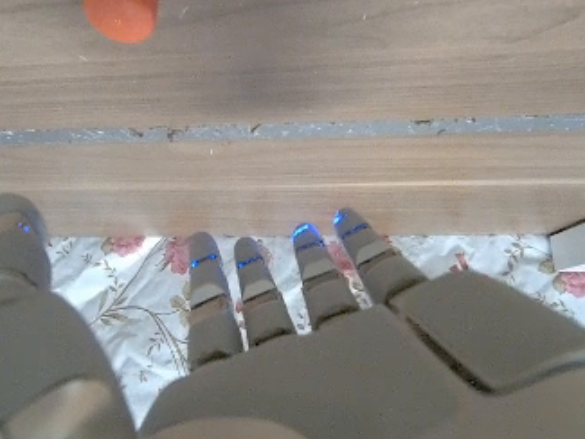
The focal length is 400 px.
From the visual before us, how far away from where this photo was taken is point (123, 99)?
9.42 inches

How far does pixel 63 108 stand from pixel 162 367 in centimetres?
32.0

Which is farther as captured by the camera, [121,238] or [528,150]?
[121,238]

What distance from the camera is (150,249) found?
1.715ft

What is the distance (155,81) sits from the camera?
22.4 centimetres

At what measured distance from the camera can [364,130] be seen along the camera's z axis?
0.917 feet

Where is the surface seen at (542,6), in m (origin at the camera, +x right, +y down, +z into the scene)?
(0.106, -0.084, 0.186)

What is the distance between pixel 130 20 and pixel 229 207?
10.81 inches

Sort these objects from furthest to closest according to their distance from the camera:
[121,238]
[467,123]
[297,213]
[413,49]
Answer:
[121,238]
[297,213]
[467,123]
[413,49]

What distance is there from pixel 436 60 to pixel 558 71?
0.223ft

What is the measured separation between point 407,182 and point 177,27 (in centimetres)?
24.0

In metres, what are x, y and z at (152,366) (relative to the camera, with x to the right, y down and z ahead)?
(-0.172, 0.164, 0.470)

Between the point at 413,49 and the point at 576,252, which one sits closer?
the point at 413,49

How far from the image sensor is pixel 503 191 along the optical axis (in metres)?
0.388

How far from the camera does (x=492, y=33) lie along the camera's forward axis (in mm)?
201

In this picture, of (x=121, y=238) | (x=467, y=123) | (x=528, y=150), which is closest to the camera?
(x=467, y=123)

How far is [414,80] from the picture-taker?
0.231 meters

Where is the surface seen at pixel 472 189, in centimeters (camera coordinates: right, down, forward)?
(16.2, -2.4, 38.3)

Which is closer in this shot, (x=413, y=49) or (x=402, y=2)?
(x=402, y=2)

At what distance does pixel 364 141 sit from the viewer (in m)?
0.294

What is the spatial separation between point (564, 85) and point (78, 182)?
0.365 meters

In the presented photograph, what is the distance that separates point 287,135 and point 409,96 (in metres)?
0.083

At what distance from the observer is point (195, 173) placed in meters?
0.338
